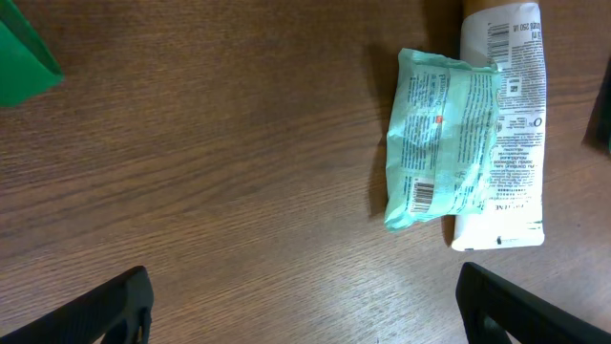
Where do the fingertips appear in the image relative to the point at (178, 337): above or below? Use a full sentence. The fingertips appear above the point at (178, 337) in the image.
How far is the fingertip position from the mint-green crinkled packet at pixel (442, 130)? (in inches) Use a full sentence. The separation between the fingertips and the mint-green crinkled packet at pixel (442, 130) measures 6.4 in.
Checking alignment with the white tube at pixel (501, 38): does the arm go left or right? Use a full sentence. Compared with the jaws, the white tube at pixel (501, 38) is off to the right.
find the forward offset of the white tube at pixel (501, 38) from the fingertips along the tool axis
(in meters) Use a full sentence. Depth-wise, along the approach, the white tube at pixel (501, 38) lies in front of the fingers by 0.167 m.
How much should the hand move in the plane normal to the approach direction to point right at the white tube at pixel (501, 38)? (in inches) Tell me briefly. Go 5.5 in to the right and 2.4 in up.
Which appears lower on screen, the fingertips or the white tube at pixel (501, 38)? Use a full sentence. The fingertips are lower in the image.
